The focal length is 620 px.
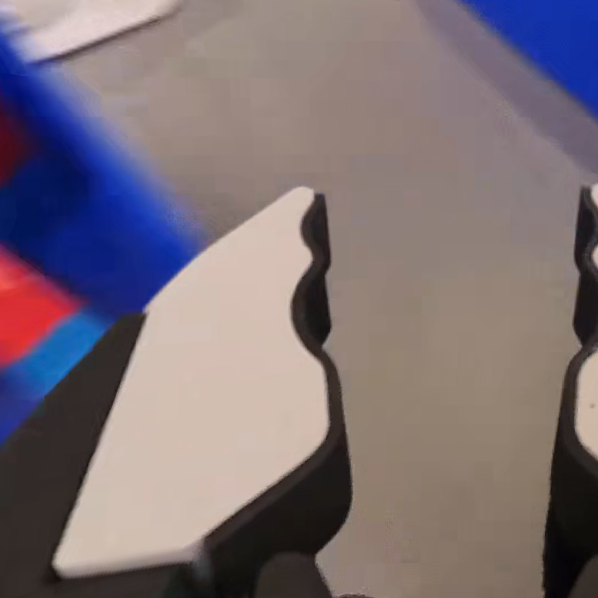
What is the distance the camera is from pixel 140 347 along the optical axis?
3.70 inches

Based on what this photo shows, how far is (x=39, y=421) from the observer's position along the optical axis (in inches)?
3.40

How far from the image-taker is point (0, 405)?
31.7 cm

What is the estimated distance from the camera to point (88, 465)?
0.079m

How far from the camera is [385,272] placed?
293mm

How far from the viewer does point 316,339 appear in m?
0.106

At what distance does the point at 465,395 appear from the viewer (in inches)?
9.79

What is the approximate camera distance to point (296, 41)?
1.359ft
